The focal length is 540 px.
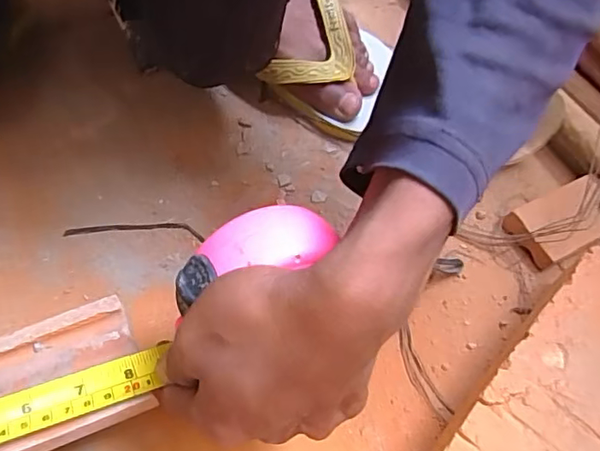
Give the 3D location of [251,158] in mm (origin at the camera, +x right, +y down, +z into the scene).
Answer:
(-38, -50, 419)

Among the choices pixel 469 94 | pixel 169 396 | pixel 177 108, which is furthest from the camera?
pixel 177 108

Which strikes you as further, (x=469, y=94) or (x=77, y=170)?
(x=77, y=170)

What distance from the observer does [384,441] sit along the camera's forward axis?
0.31m

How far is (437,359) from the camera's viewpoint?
34.5 cm

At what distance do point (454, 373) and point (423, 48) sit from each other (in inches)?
8.26

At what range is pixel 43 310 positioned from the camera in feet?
1.12

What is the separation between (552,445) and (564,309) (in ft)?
0.26

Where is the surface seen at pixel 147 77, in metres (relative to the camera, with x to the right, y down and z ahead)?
(-0.126, -0.119, 0.452)

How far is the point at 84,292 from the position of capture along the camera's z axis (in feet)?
1.14

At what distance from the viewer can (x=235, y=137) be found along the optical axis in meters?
0.43

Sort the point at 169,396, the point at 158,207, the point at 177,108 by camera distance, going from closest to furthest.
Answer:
the point at 169,396 → the point at 158,207 → the point at 177,108

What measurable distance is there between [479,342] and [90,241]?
27.1 cm

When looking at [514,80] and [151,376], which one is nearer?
[514,80]

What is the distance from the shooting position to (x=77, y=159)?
0.41 metres

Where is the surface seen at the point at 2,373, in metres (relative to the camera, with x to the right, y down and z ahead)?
(-0.152, 0.075, 0.261)

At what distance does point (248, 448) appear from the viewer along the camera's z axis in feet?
1.01

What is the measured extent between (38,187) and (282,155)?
0.599 feet

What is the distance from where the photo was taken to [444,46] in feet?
0.66

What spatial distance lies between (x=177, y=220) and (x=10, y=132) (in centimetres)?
15.4

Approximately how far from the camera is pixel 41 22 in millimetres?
486

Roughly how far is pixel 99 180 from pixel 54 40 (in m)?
0.16

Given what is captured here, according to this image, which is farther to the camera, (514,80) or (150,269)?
(150,269)
